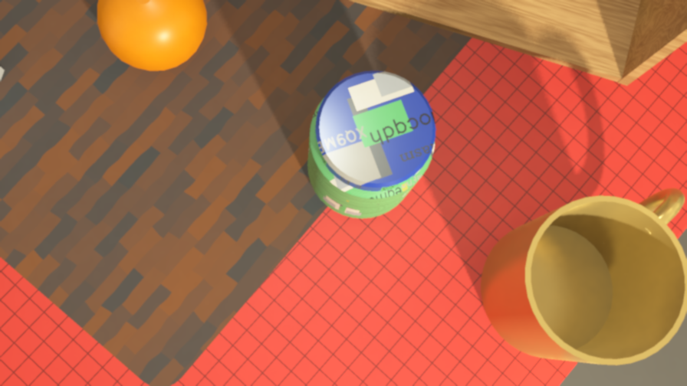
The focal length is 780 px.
Prompt: nearer the camera? the mug at [590, 280] or the jar at [369, 143]
Answer in a sentence.
Response: The jar is in front.

Prompt: nearer the camera? the surface at [663, 207] or the surface at [47, 86]
Answer in a sentence.
Response: The surface at [663, 207] is in front.

Prompt: nearer the camera? the surface at [320, 83] or the surface at [674, 319]
Answer in a sentence.
Response: The surface at [674, 319] is in front.

Prompt: What is the Euclidean distance between the jar at [369, 143] and the mug at [590, 280] in inches? Answer in a sentence.
Response: They're about 8 in apart.

